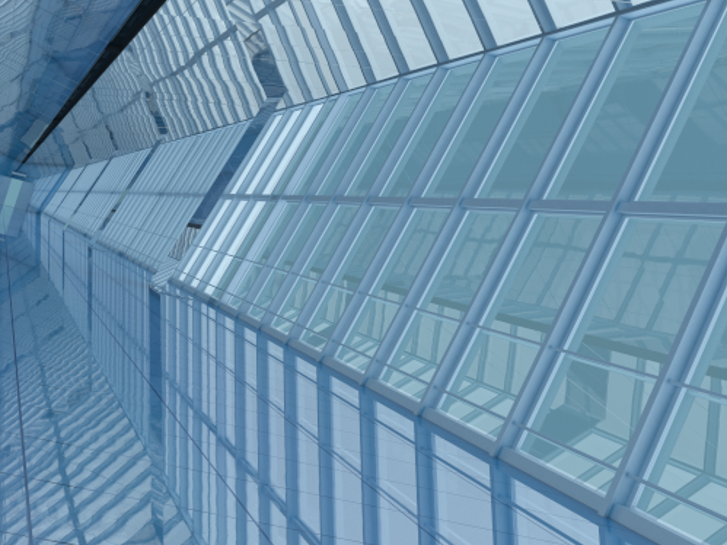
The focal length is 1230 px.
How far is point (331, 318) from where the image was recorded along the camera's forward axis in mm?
32194

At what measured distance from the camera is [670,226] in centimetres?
3733

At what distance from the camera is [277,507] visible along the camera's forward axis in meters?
6.45

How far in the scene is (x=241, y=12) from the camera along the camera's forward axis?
1463cm

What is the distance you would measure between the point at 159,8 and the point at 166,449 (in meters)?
8.58

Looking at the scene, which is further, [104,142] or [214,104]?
[104,142]

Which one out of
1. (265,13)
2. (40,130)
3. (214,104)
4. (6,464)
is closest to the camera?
(6,464)

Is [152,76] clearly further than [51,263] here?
No

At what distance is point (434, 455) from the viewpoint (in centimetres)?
1003

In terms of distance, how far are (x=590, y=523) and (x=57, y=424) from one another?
3430mm

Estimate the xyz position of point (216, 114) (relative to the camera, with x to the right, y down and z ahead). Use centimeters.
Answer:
(-390, -409, 3296)

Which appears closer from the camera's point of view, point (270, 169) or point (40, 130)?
point (270, 169)

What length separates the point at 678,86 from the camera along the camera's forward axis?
11254 millimetres

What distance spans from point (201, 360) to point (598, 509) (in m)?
4.94

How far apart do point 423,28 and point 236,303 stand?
77.8ft

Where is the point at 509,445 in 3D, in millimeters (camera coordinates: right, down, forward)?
(1209, 1346, 10977)

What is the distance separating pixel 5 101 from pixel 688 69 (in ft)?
113

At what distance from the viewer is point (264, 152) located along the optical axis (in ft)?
81.8

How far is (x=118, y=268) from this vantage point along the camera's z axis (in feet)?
101

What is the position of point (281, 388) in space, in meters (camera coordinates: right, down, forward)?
(-0.74, 0.99, 12.16)

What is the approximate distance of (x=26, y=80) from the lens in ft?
102

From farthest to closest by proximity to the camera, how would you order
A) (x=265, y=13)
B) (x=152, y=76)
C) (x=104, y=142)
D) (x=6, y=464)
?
1. (x=104, y=142)
2. (x=152, y=76)
3. (x=265, y=13)
4. (x=6, y=464)

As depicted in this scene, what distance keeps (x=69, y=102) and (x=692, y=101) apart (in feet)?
62.7
